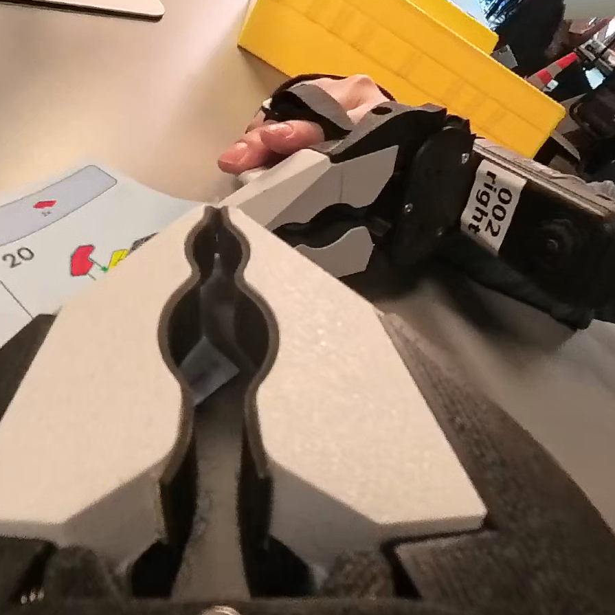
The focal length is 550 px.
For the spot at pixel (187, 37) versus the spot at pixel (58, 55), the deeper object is the spot at pixel (187, 37).
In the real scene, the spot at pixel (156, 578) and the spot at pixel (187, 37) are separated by 15.4 in, point to point.
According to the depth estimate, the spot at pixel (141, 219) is 9.1 in from the camera.
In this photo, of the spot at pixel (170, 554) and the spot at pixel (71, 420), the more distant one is the spot at pixel (170, 554).
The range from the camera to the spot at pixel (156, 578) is 6.0 in.
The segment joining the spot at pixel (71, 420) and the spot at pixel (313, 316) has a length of 1.7 in.
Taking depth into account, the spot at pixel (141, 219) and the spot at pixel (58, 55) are 5.5 in apart.
